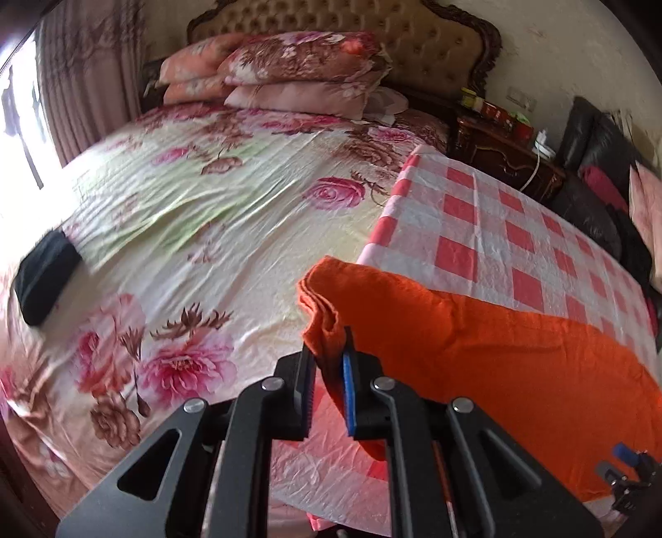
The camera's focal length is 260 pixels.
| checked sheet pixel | <497, 232> |
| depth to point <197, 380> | 28 cm |
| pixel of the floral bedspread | <199, 215> |
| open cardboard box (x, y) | not in the image |
